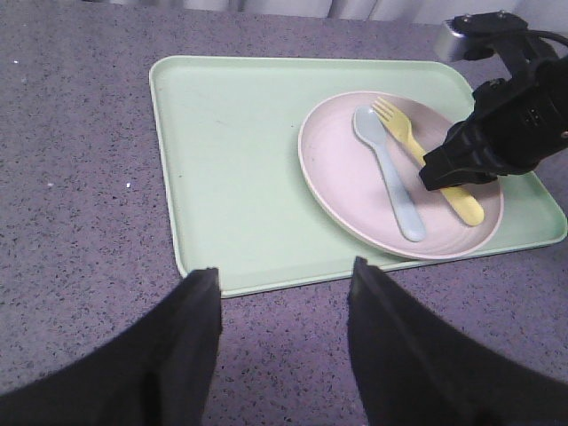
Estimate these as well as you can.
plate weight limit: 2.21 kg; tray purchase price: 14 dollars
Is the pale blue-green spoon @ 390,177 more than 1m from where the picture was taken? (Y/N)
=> N
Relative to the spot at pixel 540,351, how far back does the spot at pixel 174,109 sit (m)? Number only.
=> 0.067
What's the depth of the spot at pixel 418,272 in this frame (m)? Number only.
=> 0.371
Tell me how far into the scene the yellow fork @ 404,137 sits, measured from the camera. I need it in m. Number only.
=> 0.441
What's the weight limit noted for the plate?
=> 2.21 kg
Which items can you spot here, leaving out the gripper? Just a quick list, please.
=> tray, plate, spoon, fork
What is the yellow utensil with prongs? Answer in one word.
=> fork
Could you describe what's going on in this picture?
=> A pale green tray sits on a dark speckled surface, with a pink plate toward its right side. A pale blue spoon and a yellow fork lie on the plate. Black gripper parts reach in from the right and the bottom of the view.
